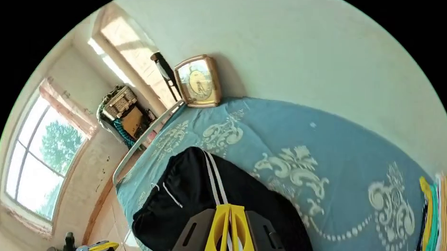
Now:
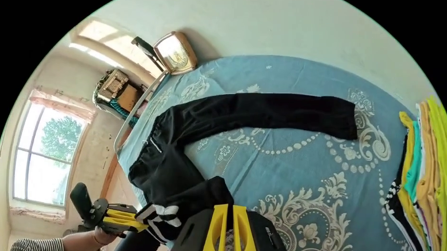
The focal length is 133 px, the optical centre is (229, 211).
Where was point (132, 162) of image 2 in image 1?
[136, 207]
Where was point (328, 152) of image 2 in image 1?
[377, 236]
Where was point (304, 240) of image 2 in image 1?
out of view
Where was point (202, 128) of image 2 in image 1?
[247, 192]
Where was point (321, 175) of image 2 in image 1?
out of view
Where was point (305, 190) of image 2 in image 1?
out of view
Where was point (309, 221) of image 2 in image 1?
out of view
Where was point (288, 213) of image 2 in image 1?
out of view
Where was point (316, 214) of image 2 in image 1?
out of view
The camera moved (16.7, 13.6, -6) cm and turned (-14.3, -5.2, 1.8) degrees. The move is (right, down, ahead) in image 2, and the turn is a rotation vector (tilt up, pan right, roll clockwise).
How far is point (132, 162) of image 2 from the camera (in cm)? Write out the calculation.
In image 1: (136, 207)
Lens distortion: too large to triangulate
Estimated depth ~ 63.8 cm
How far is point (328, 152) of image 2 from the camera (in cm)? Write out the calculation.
In image 1: (377, 236)
Lens distortion: too large to triangulate
Estimated depth ~ 23.8 cm
